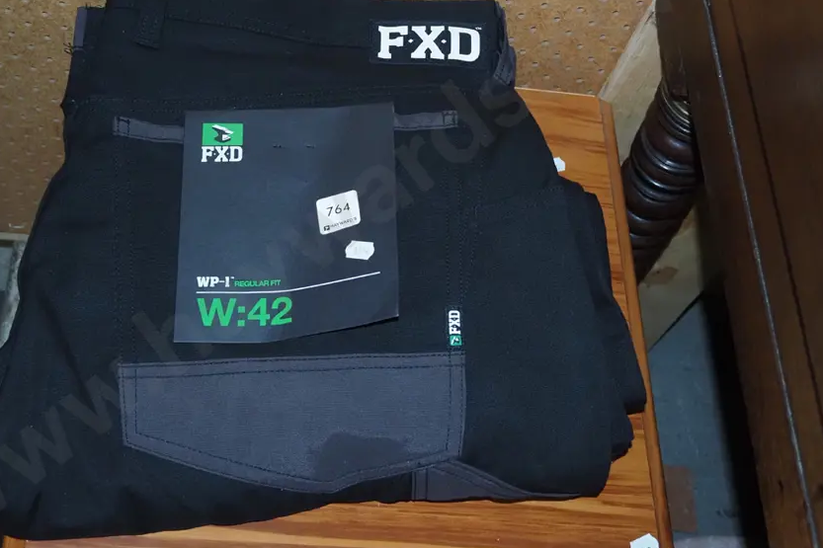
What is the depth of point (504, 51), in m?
0.776
